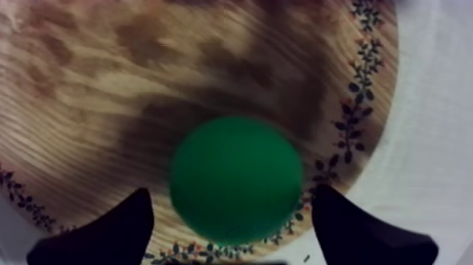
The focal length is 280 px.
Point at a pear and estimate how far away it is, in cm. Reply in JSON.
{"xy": [236, 180], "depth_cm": 11.0}
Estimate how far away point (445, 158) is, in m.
0.179
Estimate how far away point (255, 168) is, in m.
0.111
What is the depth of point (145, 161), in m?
0.157
